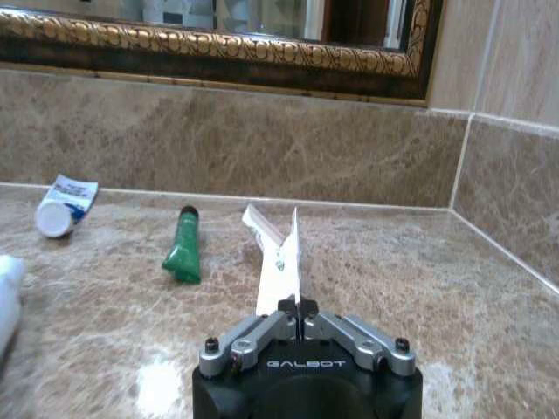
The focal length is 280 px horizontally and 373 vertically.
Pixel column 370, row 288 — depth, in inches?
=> ~11.4 in
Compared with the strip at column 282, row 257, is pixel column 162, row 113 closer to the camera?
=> Nope
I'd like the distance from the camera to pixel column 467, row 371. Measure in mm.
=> ~214 mm
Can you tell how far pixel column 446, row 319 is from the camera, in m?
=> ~0.260 m
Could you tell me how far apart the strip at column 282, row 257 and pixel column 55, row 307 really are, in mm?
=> ~190 mm
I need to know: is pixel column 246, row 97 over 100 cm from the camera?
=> Nope
